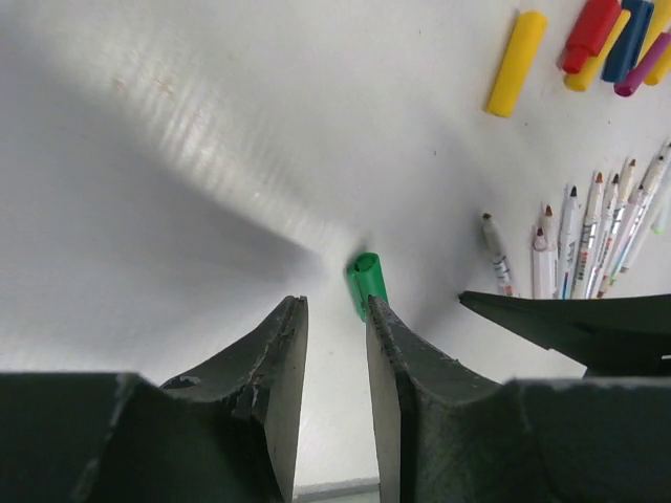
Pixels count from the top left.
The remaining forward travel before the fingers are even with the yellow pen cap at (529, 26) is 0.101 metres.
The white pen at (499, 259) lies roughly 0.130 metres from the fingertips.
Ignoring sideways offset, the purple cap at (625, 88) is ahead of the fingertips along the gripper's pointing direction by 0.156 metres.
